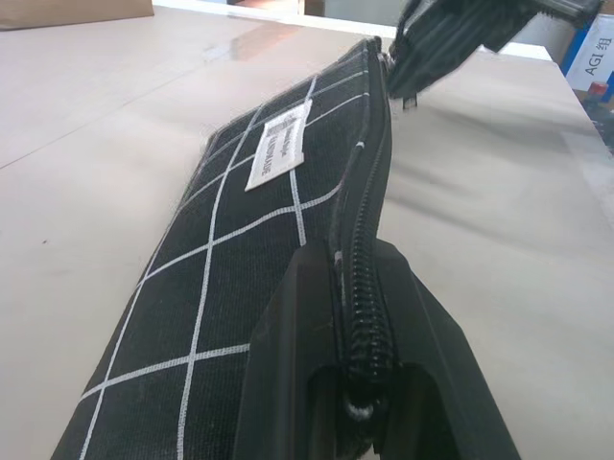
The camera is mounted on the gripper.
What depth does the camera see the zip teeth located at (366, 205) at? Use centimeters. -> Roughly 8.4 centimeters.
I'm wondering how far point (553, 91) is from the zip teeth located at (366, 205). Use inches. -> It's about 18.0 inches.
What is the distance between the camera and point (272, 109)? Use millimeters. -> Its depth is about 200 millimeters.
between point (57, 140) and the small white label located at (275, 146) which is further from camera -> I think point (57, 140).
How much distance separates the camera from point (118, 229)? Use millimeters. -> Its depth is about 204 millimeters.
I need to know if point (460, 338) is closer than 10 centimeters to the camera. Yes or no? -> Yes
